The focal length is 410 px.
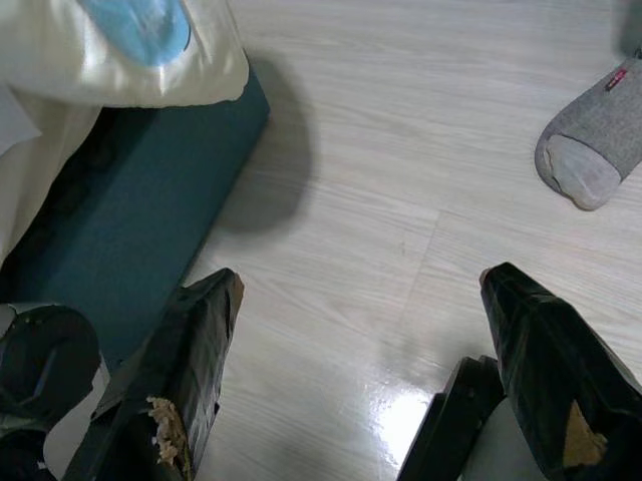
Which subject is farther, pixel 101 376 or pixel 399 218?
pixel 399 218

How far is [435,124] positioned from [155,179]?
0.382m

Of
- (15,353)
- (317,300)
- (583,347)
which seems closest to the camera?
(583,347)

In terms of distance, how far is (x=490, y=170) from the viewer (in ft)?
1.748

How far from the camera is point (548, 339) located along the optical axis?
0.242ft

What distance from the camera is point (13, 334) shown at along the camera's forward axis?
0.282 m

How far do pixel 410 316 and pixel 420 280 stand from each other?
0.154 ft

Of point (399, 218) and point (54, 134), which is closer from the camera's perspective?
point (54, 134)

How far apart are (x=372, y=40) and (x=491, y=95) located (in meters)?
0.223

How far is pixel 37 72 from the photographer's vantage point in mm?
239

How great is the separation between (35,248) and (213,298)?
0.373m

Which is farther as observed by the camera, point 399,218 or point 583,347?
point 399,218

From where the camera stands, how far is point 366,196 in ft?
1.880

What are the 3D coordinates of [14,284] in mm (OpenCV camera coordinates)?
(-278, 45, 364)

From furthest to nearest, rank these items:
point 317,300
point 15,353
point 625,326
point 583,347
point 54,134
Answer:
point 317,300
point 625,326
point 54,134
point 15,353
point 583,347

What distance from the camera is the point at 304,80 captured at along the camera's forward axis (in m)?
0.681

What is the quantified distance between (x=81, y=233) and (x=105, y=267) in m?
0.054

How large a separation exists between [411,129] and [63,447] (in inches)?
21.08

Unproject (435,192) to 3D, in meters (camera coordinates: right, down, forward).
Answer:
(0.151, -0.056, 0.545)

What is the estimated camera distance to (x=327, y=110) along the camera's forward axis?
0.645 m

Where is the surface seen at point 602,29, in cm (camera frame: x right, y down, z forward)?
(37.9, -27.9, 55.3)

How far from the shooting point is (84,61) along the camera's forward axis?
0.249m

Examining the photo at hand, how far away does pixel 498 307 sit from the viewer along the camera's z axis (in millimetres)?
95
